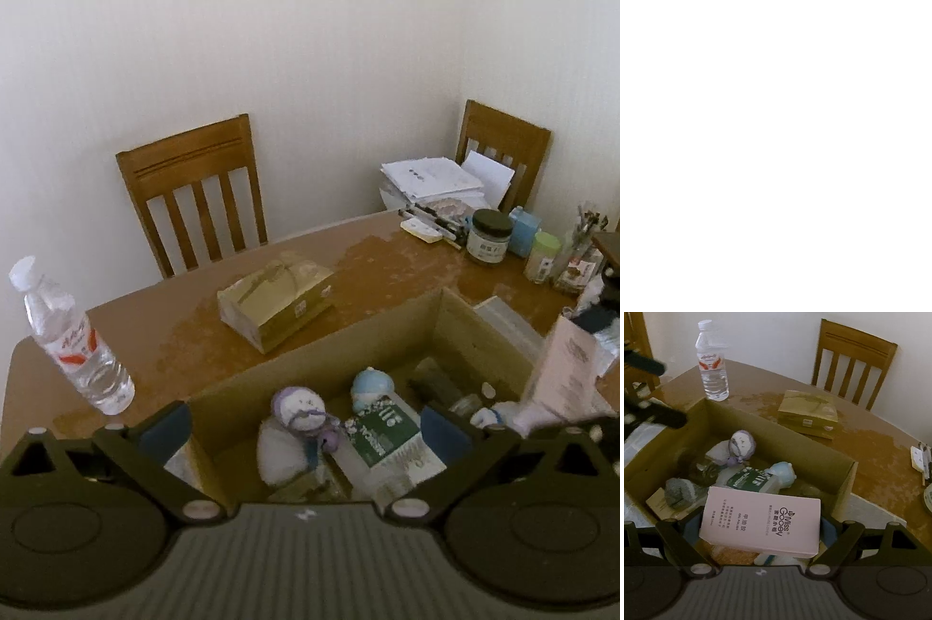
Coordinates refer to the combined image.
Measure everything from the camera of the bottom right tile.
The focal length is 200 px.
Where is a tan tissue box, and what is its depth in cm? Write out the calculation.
Pixel: (808, 413)
Endpoints: (779, 406), (838, 418)
Span in the image = √((838 - 779)² + (418 - 406)²) = 60 px
Actual span ≈ 12.6 cm
Depth = focal length × actual span / span in the image = 200 × 12.6 / 60 = 42.0 cm
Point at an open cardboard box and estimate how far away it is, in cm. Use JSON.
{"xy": [795, 446], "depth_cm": 30.2}
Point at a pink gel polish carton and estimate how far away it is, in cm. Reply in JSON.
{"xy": [761, 522], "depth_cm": 11.1}
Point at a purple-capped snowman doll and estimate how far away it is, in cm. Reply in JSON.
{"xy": [742, 443], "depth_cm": 31.7}
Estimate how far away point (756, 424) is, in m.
0.313
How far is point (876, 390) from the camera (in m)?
0.794
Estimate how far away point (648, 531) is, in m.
0.078
